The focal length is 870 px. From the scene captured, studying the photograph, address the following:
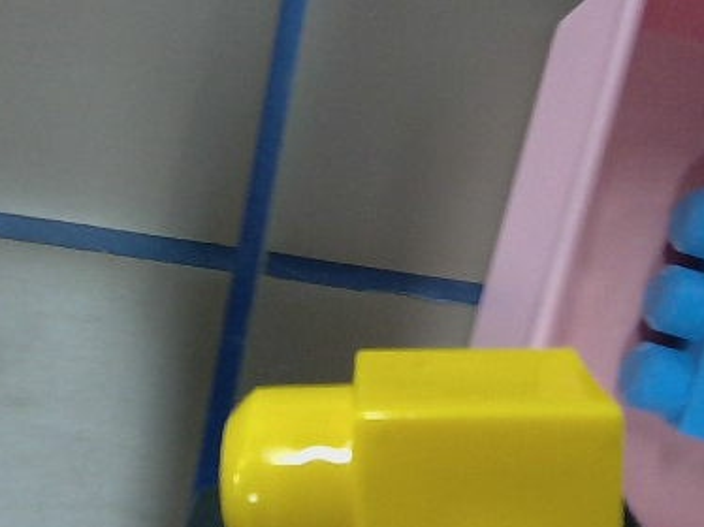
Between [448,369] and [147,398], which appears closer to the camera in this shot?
[448,369]

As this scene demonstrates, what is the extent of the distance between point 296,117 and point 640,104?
136 millimetres

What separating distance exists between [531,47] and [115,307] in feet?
0.62

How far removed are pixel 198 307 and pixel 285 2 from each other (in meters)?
0.12

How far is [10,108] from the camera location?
1.063 ft

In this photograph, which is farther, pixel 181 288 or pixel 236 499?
pixel 181 288

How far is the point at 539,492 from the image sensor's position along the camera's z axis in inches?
4.90

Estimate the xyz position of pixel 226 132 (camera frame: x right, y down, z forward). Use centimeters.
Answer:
(-4.8, -5.0, 33.2)

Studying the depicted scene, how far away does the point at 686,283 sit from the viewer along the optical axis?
317 mm

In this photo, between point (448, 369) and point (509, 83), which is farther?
point (509, 83)

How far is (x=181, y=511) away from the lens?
1.143ft

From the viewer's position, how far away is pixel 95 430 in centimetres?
34.2

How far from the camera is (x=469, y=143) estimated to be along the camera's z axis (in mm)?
339

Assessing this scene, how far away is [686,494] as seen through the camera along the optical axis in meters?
0.36

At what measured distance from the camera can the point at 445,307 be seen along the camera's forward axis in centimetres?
34.5

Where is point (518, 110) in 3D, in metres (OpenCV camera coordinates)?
(0.065, -0.060, 0.339)

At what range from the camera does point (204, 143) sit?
0.33 metres

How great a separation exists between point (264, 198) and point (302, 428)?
210mm

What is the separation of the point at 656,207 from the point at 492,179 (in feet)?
0.22

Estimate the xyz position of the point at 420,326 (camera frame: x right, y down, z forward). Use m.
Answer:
(0.027, 0.025, 0.346)

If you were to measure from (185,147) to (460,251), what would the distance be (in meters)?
0.11
